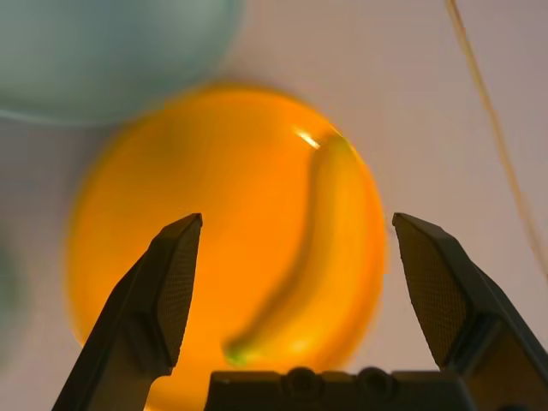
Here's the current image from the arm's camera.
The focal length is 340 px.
Depth reading at the surface at (366, 36) in cm? Round it. Return JSON. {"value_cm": 25}
Can the camera see the curved yellow toy banana right now? Return JSON. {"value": true}
distance from camera to the surface at (451, 287) in cm? Round it. Return JSON. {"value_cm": 9}
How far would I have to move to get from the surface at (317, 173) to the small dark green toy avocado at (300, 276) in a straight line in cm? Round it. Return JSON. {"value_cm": null}
